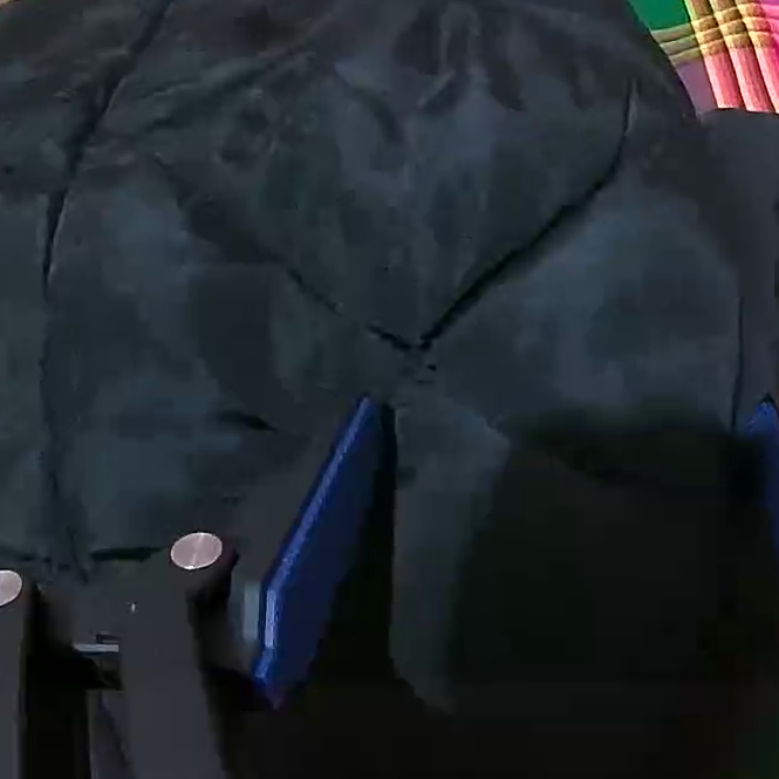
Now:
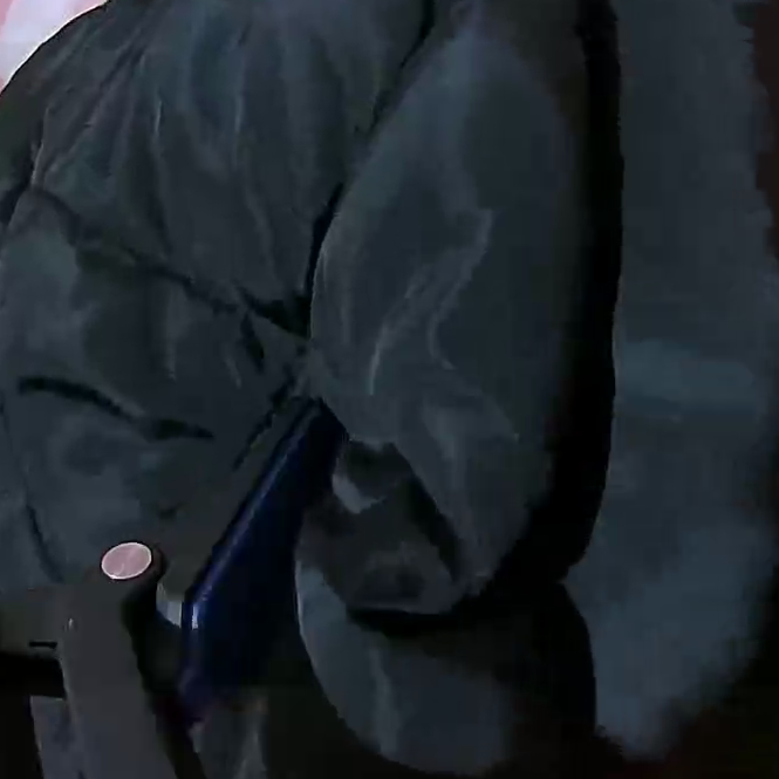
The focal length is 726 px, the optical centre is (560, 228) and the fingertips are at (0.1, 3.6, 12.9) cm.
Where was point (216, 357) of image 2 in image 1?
[316, 355]
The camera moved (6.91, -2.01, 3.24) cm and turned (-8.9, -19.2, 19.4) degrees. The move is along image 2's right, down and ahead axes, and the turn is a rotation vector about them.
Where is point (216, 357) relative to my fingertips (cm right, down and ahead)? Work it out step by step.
In image 1: (316, 355)
Lens distortion: significant, but it mostly cancels in the depth
Without the rotation = (316, 355) rotated by (8.9, 19.2, -19.4) degrees = (599, 268)
Parallax in x = 599 − 216 = 383 px
Pixels from centre = 599 − 560 = 39 px
Depth = (focal length × move right − pixels from centre × move ahead) ÷ parallax = (726 × 6.91 − 39 × 3.24) ÷ 383 = (5016.66 − 126.36) ÷ 383 = 4890.3 ÷ 383 = 12.8 cm
Right of the camera ≈ -6.7 cm
Down from the camera ≈ 2.5 cm
Offset = (right, down, depth) − fingertips = (-6.7, 2.5, 12.8) − (0.1, 3.6, 12.9) = (-6.8, -1.1, -0.1) cm
Between the fingers? no
